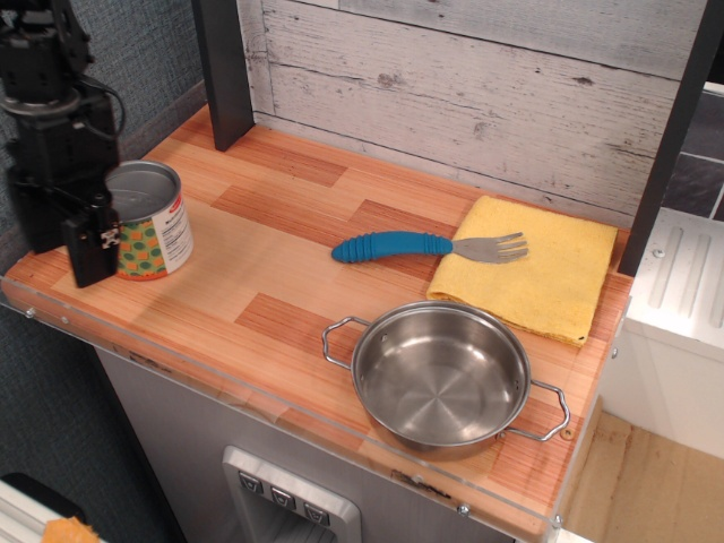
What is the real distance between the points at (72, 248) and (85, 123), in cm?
7.2
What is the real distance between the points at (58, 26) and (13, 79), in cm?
4.0
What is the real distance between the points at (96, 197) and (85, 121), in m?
0.045
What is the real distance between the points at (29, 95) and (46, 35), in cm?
3.3
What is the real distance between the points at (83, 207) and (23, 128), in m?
0.053
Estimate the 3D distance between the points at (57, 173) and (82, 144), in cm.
2.2
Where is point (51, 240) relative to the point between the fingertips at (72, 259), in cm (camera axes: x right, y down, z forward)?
-1.9, -1.3, 1.2
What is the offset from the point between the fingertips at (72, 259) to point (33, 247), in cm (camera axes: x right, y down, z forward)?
-2.7, -0.8, 0.3
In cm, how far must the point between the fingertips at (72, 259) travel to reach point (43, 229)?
2.9
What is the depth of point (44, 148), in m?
0.380
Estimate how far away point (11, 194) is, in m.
0.425
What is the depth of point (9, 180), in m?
0.423
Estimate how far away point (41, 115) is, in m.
0.367
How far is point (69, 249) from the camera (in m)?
0.404
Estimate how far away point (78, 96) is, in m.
0.386
